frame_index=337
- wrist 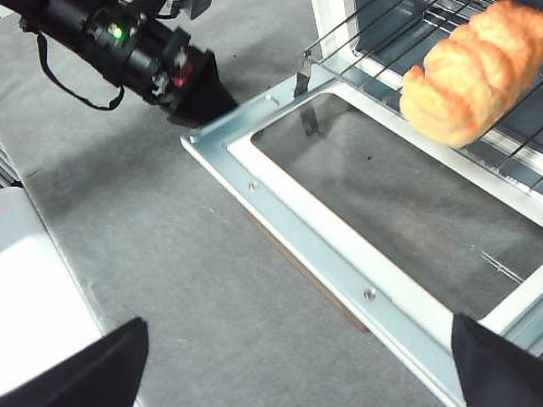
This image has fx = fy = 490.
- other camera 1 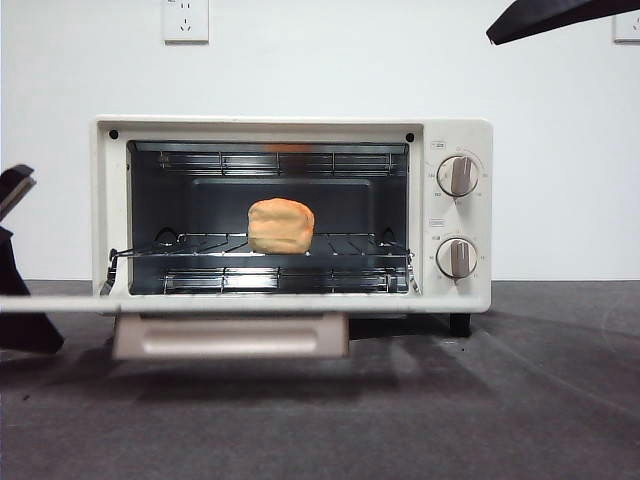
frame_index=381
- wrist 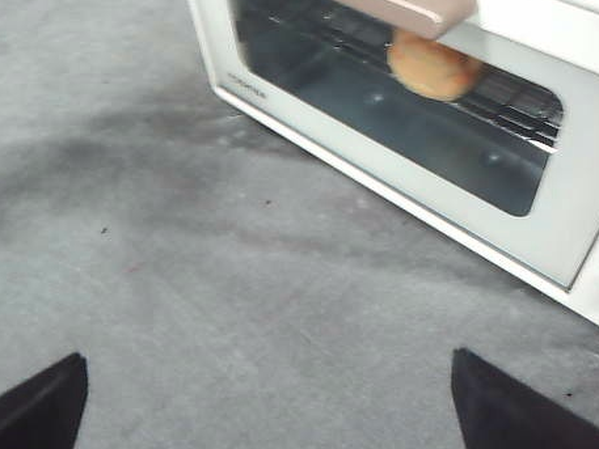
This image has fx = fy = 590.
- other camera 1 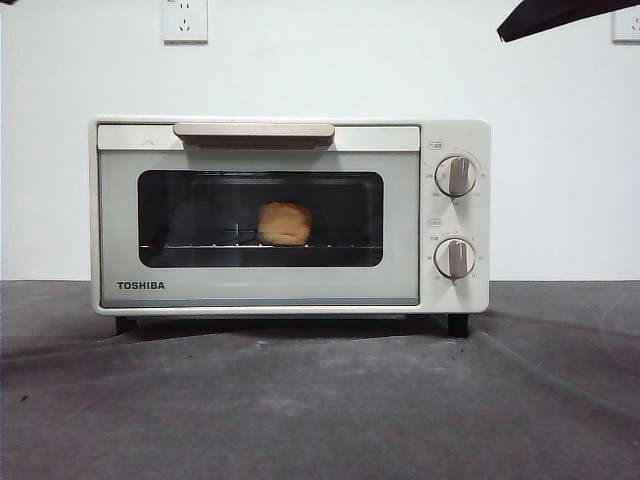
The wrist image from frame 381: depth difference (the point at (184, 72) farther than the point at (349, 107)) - 94 millimetres
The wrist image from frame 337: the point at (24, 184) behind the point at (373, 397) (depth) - 204 millimetres
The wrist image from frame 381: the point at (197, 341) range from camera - 373 millimetres
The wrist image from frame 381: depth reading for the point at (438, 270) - 389 millimetres
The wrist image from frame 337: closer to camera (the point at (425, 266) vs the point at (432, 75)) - The point at (432, 75)
